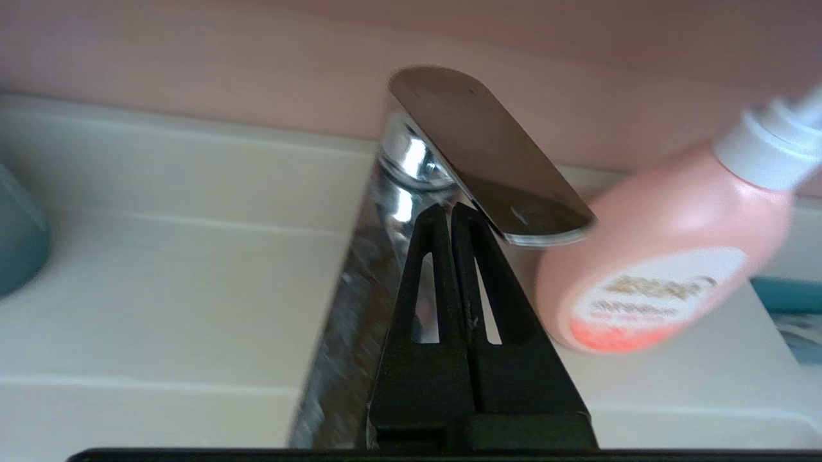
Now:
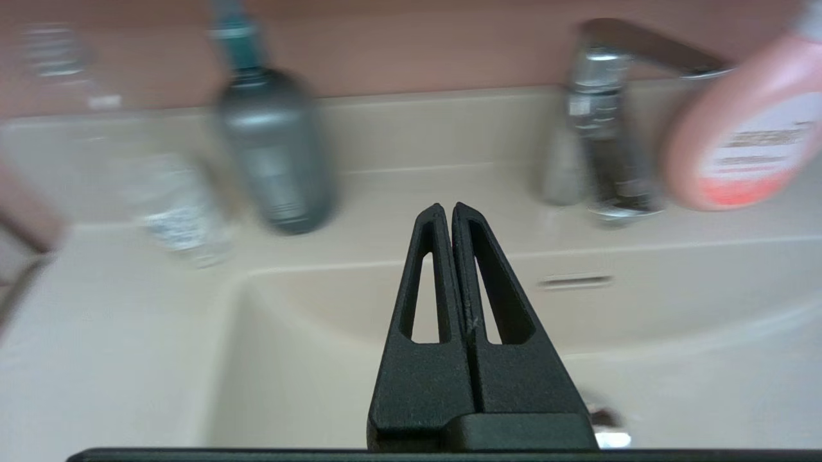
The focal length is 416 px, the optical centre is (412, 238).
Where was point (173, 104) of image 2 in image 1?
out of view
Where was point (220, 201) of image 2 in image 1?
out of view
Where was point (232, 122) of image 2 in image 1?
out of view
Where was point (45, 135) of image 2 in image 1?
out of view
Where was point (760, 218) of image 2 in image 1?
[635, 366]
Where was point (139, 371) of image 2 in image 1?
out of view
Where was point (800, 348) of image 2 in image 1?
out of view
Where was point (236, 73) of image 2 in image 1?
out of view
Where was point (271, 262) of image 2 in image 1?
out of view
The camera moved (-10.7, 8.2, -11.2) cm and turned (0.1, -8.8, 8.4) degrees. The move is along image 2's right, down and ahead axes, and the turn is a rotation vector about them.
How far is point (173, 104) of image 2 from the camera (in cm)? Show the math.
Same point in image 1: out of view, so can't triangulate
Depth by eye ≈ 39.9 cm
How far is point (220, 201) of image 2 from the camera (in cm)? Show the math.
Same point in image 1: out of view, so can't triangulate
Depth by eye ≈ 41.0 cm
